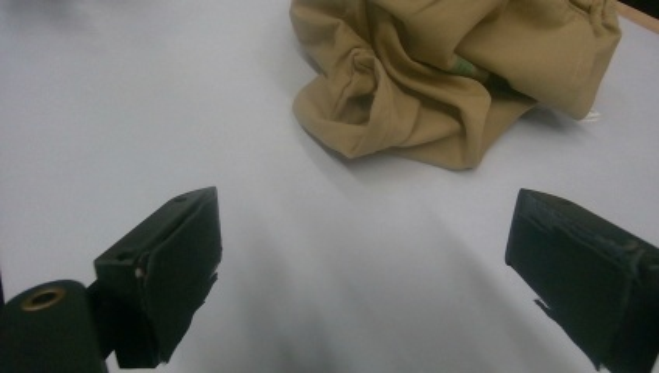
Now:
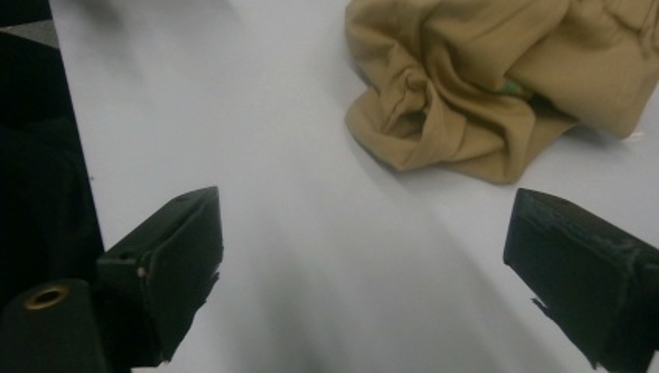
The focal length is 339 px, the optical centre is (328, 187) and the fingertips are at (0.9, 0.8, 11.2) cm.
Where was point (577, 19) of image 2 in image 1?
out of view
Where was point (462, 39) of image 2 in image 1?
[408, 11]
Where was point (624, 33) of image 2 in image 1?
[575, 10]
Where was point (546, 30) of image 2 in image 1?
[495, 3]
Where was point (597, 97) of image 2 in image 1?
[552, 74]
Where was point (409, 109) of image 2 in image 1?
[357, 92]
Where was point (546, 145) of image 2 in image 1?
[504, 128]
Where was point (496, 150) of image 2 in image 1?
[453, 134]
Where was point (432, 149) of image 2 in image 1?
[382, 134]
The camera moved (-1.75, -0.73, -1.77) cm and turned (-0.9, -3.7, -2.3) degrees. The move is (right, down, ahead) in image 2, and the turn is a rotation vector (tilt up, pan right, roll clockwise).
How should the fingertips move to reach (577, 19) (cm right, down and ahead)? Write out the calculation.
Match in image 1: out of view, so can't triangulate
Depth ~ 19.3 cm
Right of the camera ~ 14.4 cm
Down from the camera ~ -9.7 cm
From the fingertips = (right, down, depth) - fingertips = (14.4, -9.7, 19.3) - (0.9, 0.8, 11.2) = (13.5, -10.5, 8.1) cm
Between the fingers? no
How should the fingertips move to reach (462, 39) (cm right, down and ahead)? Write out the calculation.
Match in image 1: (408, 11)
Lens distortion: small
Corrected for the turn = (408, 11) rotated by (0.9, 3.7, 2.3) degrees = (440, 5)
Shift in y = 5 - 39 = -34 px
Pixels from centre = 5 - 187 = -182 px
Depth = (focal length * move down - pixels from centre * move ahead) / shift = (339 * (-0.73) - (-182) * (-1.77)) / (-34) = (-247.47 - 322.14) / (-34) = -569.61 / (-34) = 16.8 cm
Right of the camera = (x - centre x) * depth / focal length = (462 - 328) * 16.8 / 339 = 6.6 cm
Down from the camera = (y - centre y) * depth / focal length = (39 - 187) * 16.8 / 339 = -7.3 cm
From the fingertips = (right, down, depth) - fingertips = (6.6, -7.3, 16.8) - (0.9, 0.8, 11.2) = (5.7, -8.1, 5.6) cm
Between the fingers? no
